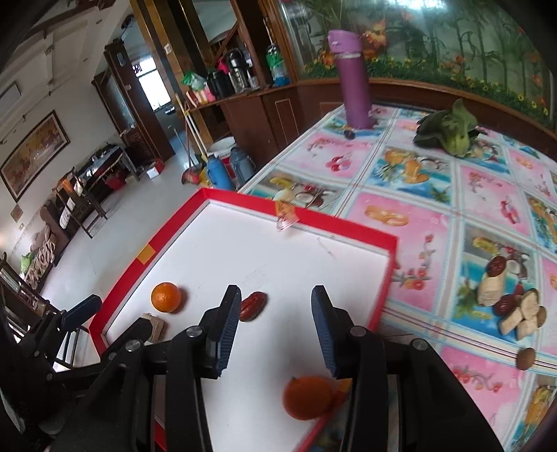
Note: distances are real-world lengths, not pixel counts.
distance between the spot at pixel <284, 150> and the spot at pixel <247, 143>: 1.367 m.
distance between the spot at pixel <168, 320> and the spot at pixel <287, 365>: 0.132 m.
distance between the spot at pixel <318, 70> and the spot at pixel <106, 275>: 2.422 m.
